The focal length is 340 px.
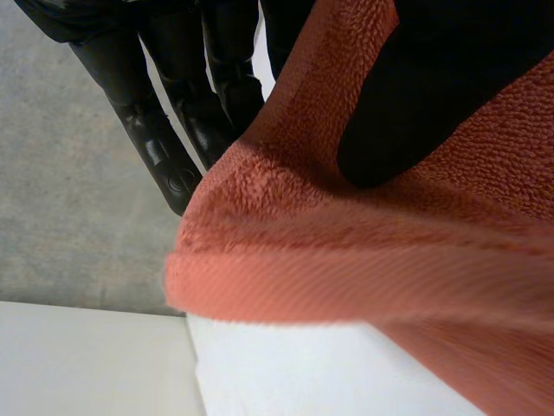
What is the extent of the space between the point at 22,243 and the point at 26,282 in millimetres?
62

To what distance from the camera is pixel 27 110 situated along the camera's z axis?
46.7cm

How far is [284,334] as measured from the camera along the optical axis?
0.265m

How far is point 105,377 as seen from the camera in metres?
0.405

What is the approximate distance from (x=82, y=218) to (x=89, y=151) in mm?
105

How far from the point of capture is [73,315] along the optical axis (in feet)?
1.674

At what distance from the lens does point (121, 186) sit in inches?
21.02

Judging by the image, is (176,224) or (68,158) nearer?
(68,158)

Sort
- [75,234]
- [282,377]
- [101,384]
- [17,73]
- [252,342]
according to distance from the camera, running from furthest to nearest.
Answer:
[75,234], [17,73], [101,384], [252,342], [282,377]

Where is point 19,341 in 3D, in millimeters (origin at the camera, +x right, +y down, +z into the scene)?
(-328, 166, 427)

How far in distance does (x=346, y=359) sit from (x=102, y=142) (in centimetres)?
47.7

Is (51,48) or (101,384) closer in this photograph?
(101,384)

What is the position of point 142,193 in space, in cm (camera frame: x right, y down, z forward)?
(-21.9, -2.8, 54.8)

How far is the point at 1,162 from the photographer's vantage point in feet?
1.536

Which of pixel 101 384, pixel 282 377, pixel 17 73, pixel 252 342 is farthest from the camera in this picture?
pixel 17 73

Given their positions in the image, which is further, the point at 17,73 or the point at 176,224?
the point at 176,224

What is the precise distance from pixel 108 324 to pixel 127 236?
0.138m

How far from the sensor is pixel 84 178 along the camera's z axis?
1.677 ft

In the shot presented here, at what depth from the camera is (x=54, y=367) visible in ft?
1.322

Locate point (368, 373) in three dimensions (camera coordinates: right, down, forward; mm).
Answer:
(48, 87, 181)

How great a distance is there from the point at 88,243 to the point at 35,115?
0.198m

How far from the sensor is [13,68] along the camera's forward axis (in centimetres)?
45.2

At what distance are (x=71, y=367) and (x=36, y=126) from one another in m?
0.328
